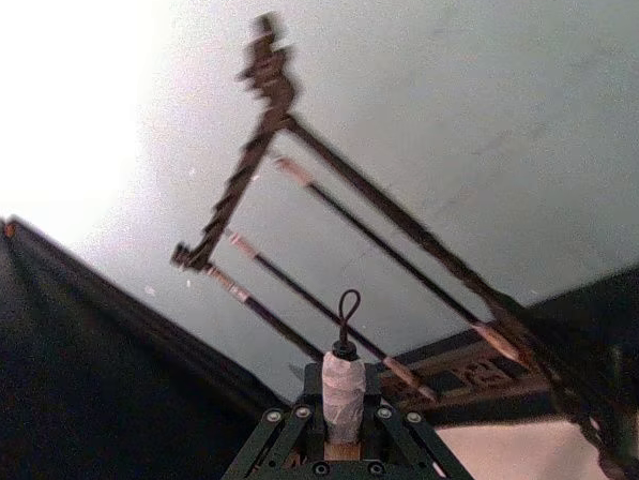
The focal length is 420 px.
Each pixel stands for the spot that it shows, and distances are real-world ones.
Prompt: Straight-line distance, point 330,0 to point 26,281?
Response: Somewhere around 102.4 cm.

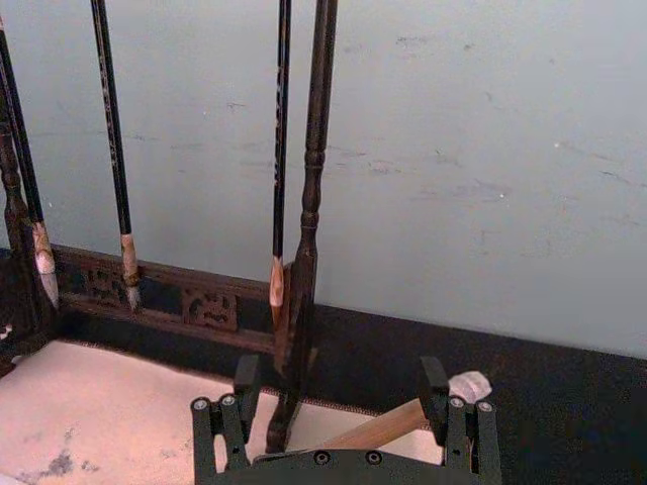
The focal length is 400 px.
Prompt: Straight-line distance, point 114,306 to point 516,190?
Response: Somewhere around 38.0 cm.

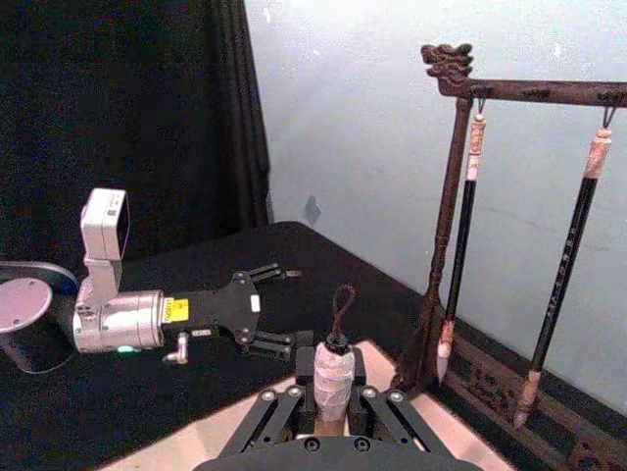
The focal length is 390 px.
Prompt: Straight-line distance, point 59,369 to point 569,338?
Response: Somewhere around 64.5 cm.

